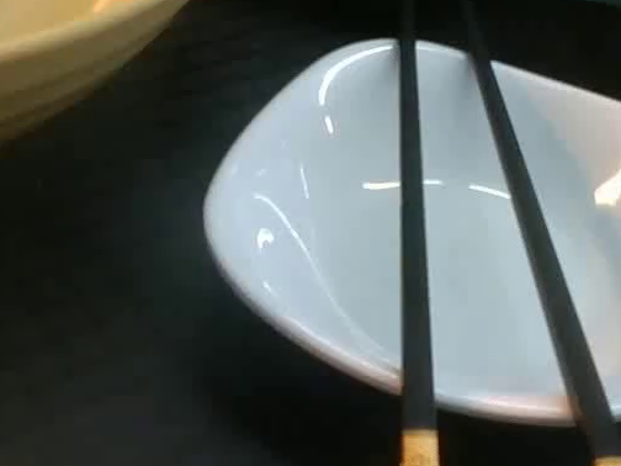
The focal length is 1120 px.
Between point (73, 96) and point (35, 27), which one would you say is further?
point (35, 27)

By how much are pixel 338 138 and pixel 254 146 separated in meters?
0.03

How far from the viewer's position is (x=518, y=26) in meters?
0.39

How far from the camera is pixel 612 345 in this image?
26.8 cm

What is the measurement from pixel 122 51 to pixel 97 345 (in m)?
0.07

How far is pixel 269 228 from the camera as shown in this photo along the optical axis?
27.0 cm

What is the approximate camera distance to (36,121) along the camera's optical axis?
10.40 inches

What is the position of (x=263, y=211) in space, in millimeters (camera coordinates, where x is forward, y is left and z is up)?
(272, 11, 5)

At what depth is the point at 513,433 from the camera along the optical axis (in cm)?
26.3

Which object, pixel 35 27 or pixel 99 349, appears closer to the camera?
pixel 99 349

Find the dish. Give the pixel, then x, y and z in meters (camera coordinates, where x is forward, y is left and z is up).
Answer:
(319, 232), at (0.284, -0.002, 0.000)

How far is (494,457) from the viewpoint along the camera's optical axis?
0.843 feet

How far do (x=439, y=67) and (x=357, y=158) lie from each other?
0.04 meters

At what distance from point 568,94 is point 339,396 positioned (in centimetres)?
10.9

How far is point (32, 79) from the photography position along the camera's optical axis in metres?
0.23

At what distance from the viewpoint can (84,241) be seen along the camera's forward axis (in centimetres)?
29.9

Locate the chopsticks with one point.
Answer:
[413, 282]

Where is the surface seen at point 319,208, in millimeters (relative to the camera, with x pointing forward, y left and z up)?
(288, -2, 6)

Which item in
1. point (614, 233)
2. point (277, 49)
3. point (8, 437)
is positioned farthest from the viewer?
point (277, 49)
